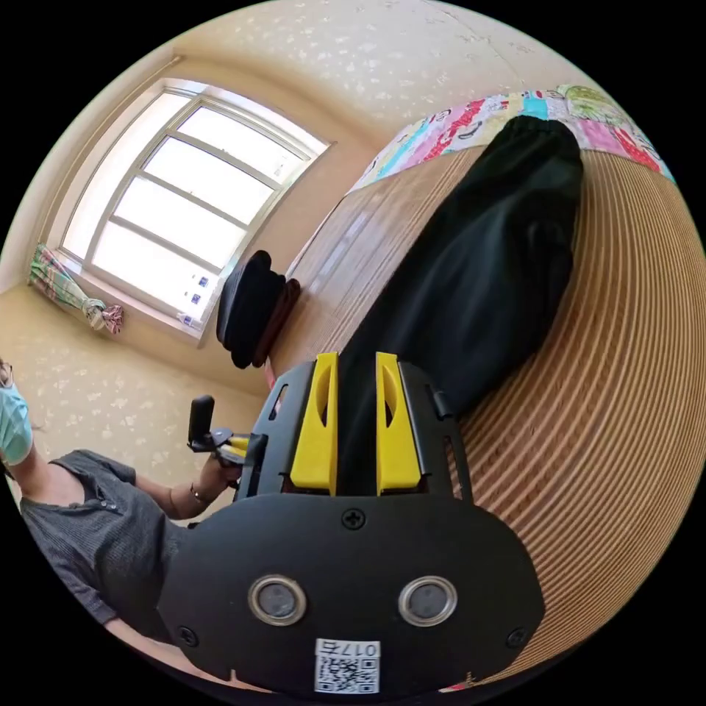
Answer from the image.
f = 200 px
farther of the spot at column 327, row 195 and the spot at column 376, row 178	the spot at column 327, row 195
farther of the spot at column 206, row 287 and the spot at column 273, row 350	the spot at column 206, row 287
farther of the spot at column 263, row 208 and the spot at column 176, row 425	the spot at column 263, row 208
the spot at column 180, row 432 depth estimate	103.7 cm
